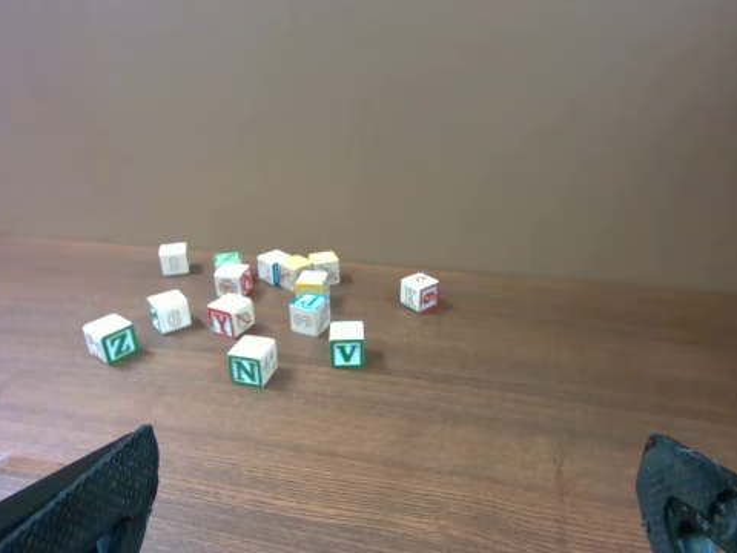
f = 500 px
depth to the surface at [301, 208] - 65 cm
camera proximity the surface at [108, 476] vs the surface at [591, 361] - the surface at [108, 476]
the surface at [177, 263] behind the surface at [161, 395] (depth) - 21 cm
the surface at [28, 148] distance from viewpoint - 70 cm
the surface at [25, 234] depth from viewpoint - 76 cm
